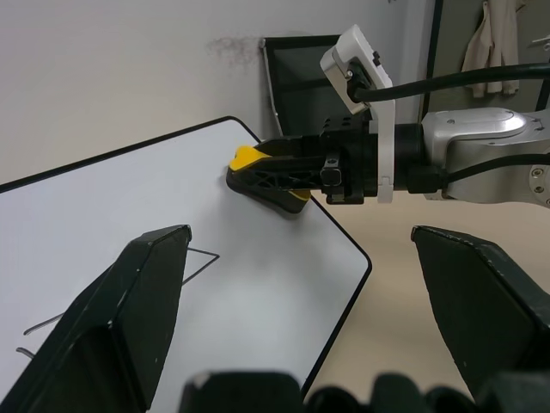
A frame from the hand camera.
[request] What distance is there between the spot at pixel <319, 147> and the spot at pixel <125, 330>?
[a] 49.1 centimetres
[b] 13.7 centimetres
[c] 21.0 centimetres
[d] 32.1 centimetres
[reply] [c]
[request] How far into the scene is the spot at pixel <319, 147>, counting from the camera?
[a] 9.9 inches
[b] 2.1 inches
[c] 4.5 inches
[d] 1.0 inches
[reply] [a]
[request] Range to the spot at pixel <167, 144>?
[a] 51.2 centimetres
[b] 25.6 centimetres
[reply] [b]
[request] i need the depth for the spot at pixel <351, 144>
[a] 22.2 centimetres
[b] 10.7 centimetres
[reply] [a]
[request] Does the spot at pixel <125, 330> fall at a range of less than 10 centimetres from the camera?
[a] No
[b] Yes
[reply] [b]
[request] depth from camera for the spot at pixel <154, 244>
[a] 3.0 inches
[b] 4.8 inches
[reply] [a]
